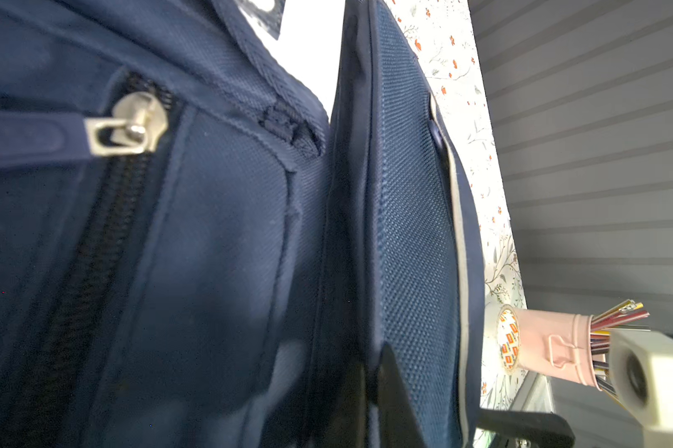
Q: For a time-of-flight sensor at the lens, would the metal zip slider located at column 130, row 128 or the pink pencil cup located at column 549, row 349 return its echo earlier? Answer the metal zip slider located at column 130, row 128 or the pink pencil cup located at column 549, row 349.
A: the metal zip slider
Q: Were the two exactly the same model, which would appear tinier in this gripper's view, the pink pencil cup located at column 549, row 349 or the metal zip slider located at column 130, row 128?
A: the pink pencil cup
Q: Suppose the robot spins its wrist half a turn around the camera's viewing axis. Would the metal zip slider located at column 130, row 128 then appear left or right of the pink pencil cup located at column 549, row 349?
A: right
Q: To find the pink pencil cup located at column 549, row 349 in the image after spotting the metal zip slider located at column 130, row 128, should I look left or right?
A: right
